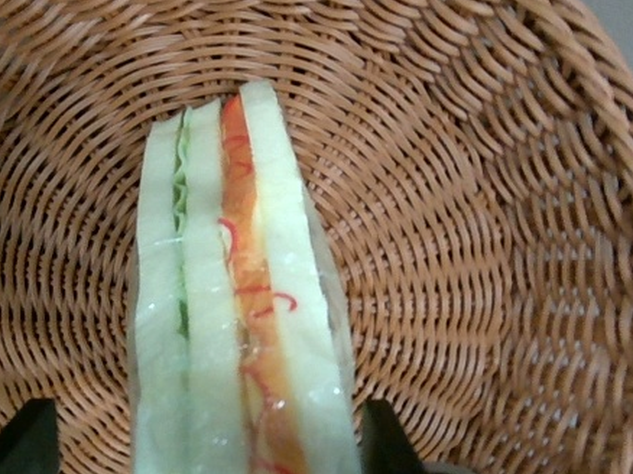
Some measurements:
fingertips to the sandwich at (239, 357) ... 8 millimeters to the right; 29 millimeters up; 29 millimeters back.
